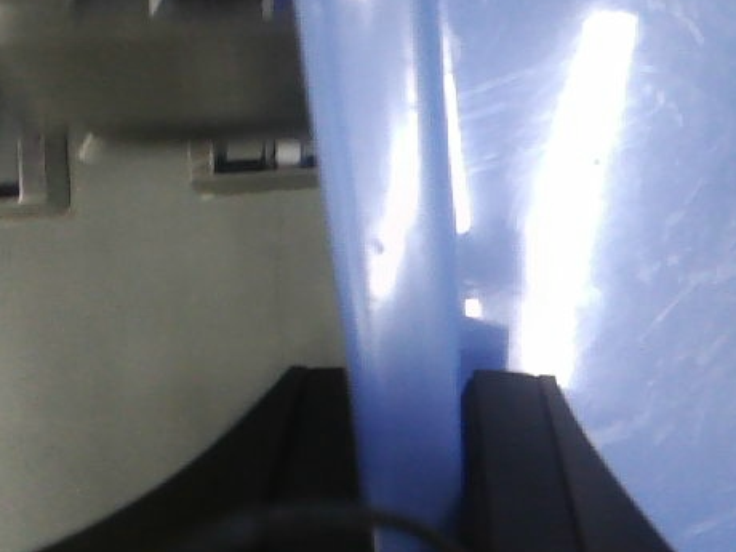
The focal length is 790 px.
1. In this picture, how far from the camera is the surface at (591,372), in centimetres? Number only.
14.5
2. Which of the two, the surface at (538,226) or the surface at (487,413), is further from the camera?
surface at (538,226)
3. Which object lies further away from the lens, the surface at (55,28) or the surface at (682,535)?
surface at (55,28)
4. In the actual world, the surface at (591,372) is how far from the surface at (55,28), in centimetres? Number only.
14.9
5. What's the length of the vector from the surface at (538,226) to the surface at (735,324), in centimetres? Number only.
4.2
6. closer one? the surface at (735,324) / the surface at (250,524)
surface at (250,524)
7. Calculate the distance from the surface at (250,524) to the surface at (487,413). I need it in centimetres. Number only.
3.5
